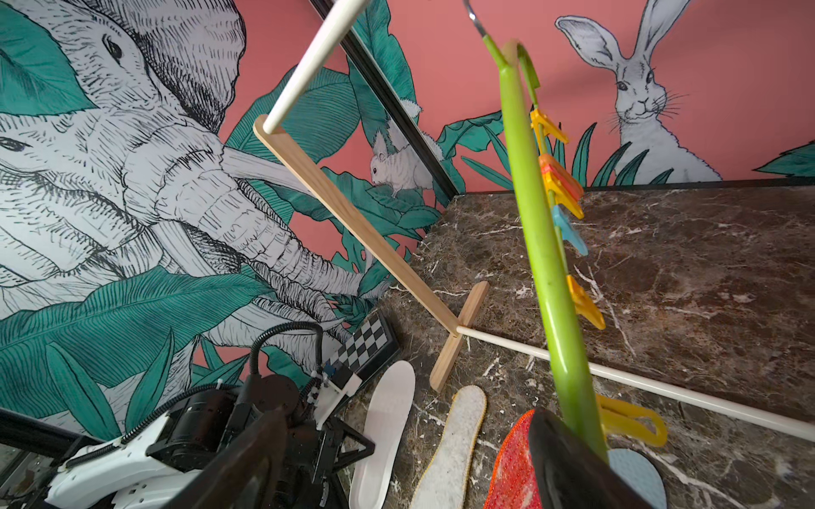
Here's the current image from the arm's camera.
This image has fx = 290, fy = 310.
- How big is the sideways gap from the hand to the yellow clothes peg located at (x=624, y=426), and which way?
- Right: 9.4 cm
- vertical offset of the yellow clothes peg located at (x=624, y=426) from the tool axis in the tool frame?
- Down: 2.6 cm
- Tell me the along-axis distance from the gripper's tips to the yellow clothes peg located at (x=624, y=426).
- 1.8 cm
